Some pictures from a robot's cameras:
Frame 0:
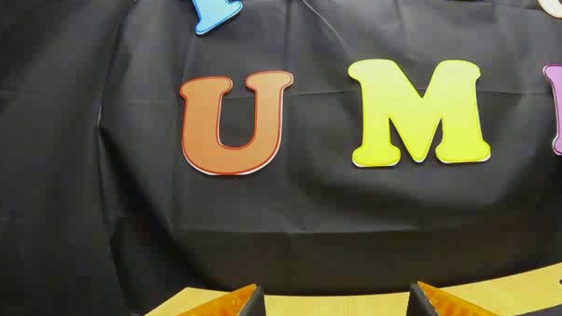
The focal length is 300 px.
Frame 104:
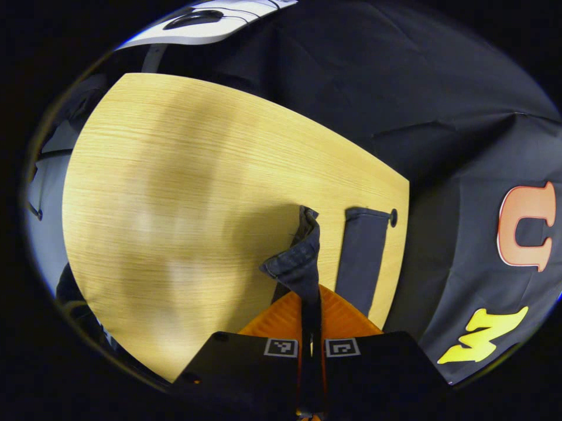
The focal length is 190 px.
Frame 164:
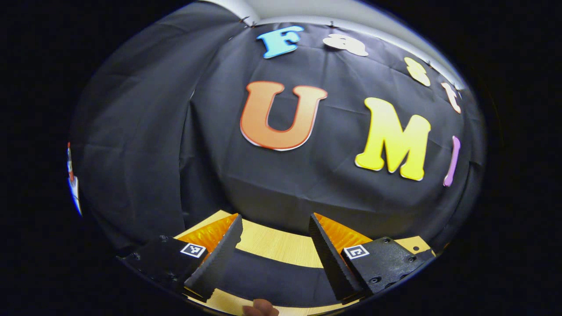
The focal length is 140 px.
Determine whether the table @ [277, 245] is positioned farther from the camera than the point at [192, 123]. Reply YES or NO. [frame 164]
NO.
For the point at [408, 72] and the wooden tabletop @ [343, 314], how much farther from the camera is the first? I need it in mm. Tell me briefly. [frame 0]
by 172 mm
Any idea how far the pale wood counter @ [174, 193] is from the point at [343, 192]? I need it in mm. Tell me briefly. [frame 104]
Looks like 256 mm.
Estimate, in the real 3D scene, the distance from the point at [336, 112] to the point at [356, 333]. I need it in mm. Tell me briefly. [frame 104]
Roughly 728 mm.
